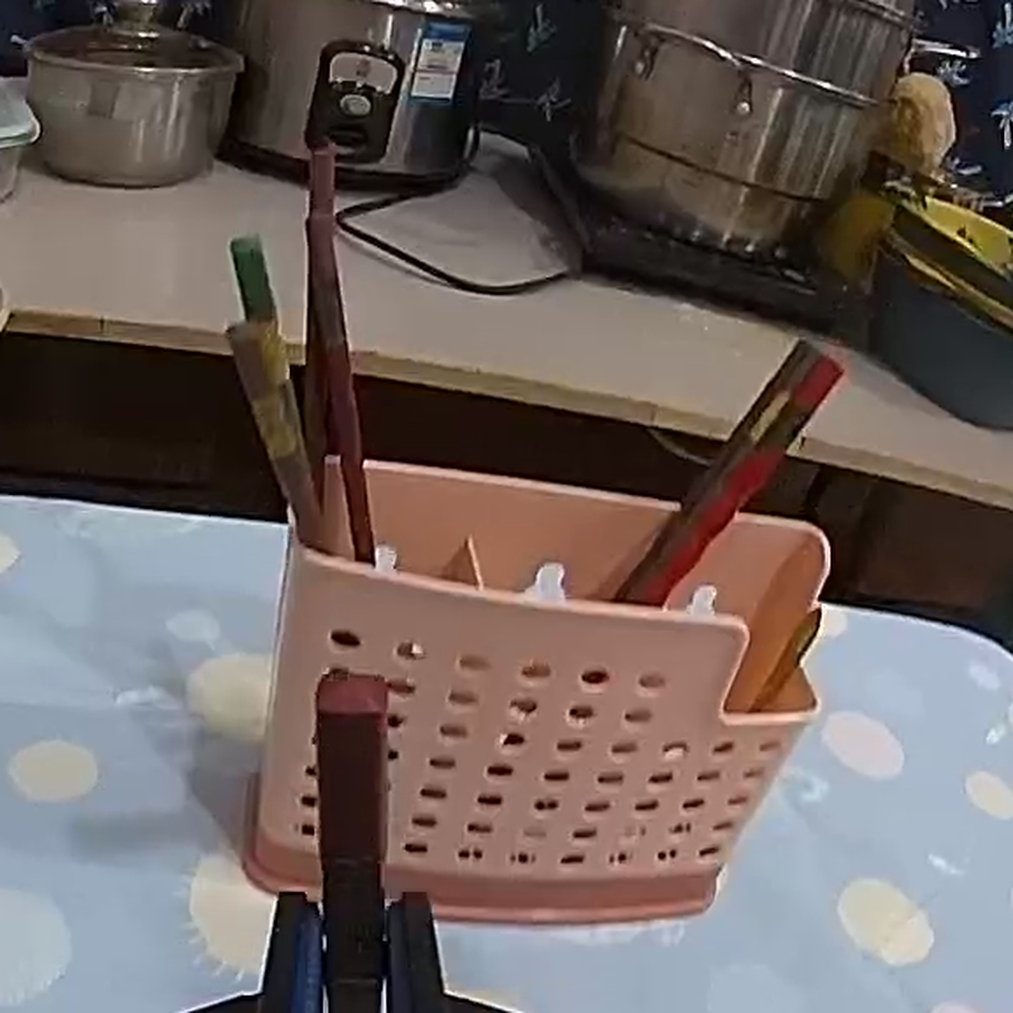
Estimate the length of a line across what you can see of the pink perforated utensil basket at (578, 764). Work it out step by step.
True size ≈ 15.8 cm
Edge pixels: (512, 920), (570, 489)
Apparent size = √((570 - 512)² + (920 - 489)²) = 435 px
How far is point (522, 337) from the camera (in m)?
0.72
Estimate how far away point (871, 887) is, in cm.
42.8
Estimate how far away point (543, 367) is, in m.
0.69
